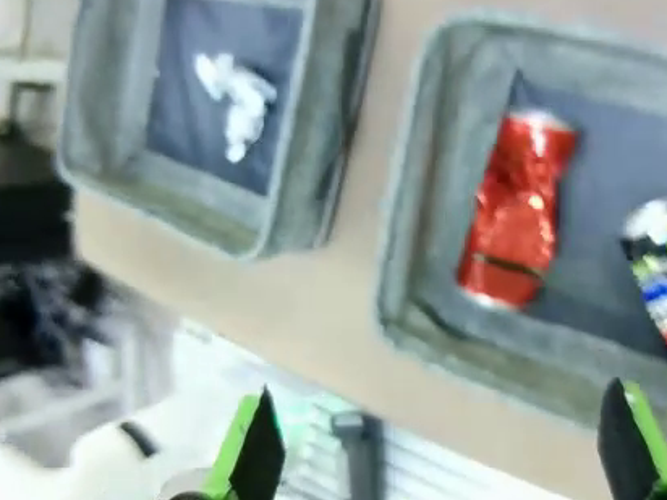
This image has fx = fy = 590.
which is nearer, the spot at pixel [433, 259] or the spot at pixel [369, 385] the spot at pixel [433, 259]
How far off is the spot at pixel [235, 455] from whoever took this picture? 11.4 centimeters
What's the depth of the spot at pixel [216, 50] in this frame? 52.1 centimeters
